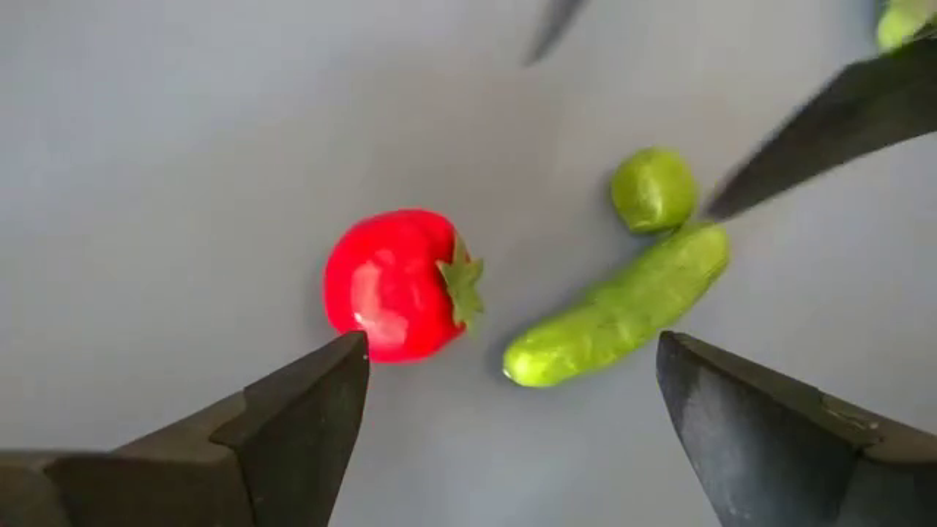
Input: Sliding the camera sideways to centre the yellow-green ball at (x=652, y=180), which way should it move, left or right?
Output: right
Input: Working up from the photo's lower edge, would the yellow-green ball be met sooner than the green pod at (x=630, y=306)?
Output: no
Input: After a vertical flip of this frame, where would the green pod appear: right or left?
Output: right
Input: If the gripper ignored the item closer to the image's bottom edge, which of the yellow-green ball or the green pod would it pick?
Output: the yellow-green ball
